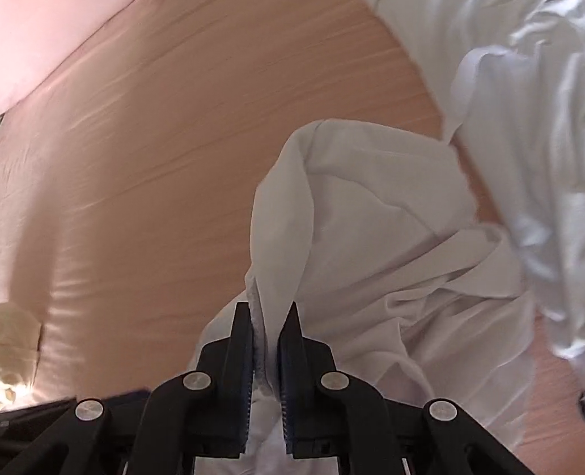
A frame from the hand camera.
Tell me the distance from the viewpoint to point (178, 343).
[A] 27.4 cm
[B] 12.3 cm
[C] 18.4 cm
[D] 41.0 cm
A

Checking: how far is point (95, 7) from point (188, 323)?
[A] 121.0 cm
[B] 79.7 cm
B

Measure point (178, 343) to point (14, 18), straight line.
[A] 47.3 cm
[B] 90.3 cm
B

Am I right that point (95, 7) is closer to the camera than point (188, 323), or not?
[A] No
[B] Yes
A

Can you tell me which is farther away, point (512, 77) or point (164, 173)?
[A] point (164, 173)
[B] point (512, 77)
A

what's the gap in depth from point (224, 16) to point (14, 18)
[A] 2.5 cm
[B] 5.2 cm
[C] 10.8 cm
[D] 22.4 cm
C

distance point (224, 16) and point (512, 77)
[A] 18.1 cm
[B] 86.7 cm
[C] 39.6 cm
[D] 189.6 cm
C

